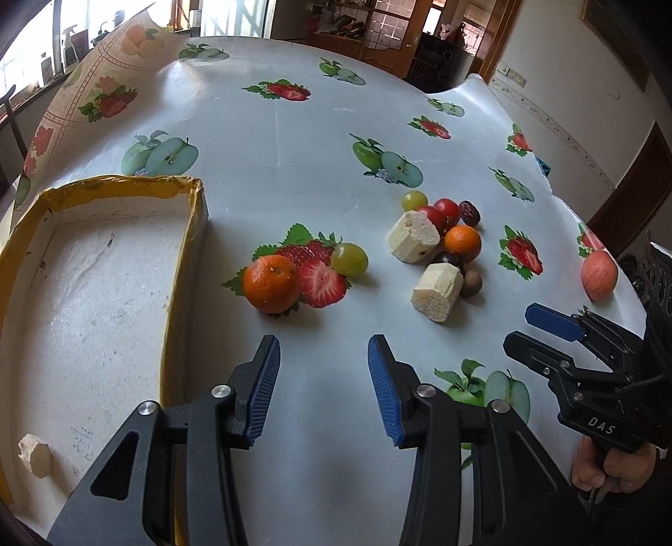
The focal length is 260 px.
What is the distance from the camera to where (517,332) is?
0.437ft

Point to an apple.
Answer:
[598,274]

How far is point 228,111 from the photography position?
241 millimetres

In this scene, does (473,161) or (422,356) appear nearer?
(422,356)

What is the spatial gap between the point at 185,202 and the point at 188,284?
0.243 feet

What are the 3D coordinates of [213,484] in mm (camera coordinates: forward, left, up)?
(41, 25, -48)

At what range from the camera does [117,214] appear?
0.169m

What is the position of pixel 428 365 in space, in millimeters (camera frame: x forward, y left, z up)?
(156, -72, -61)

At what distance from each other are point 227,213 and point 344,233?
98 mm

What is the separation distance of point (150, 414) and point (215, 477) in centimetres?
3.4

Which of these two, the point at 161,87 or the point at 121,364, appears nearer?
the point at 121,364

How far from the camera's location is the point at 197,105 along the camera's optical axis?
23.5cm

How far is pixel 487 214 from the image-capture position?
0.866ft

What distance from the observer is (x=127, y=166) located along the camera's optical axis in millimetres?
192

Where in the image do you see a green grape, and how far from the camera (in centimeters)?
(348,259), 17.6 centimeters

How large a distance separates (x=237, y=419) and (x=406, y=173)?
0.293 meters

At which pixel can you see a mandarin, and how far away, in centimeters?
(271, 283), 14.2 centimeters

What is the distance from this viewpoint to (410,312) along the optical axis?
0.179m

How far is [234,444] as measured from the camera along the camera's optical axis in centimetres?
6.4
